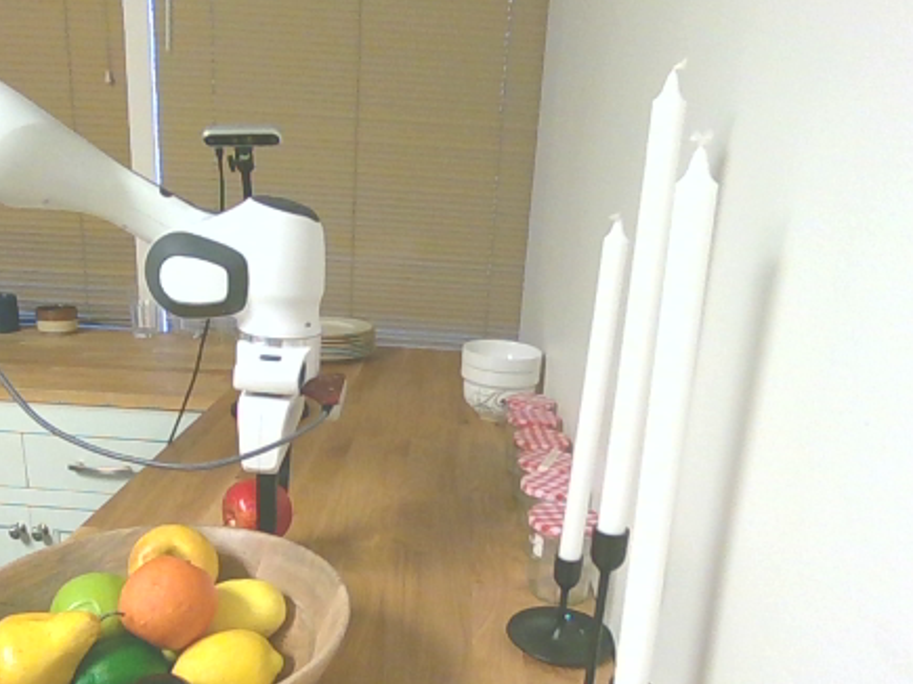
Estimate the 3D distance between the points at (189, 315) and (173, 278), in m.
0.041
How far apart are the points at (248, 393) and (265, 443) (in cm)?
5.2
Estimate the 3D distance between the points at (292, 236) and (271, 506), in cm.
28.3
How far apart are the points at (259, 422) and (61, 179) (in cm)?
32.8
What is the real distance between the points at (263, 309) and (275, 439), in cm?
13.0
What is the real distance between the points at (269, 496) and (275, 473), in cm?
3.1
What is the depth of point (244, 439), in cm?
79.6
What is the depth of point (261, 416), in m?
0.791
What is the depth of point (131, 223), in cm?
90.5
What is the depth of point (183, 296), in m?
0.801
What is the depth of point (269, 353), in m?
0.817
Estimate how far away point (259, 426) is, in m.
0.792
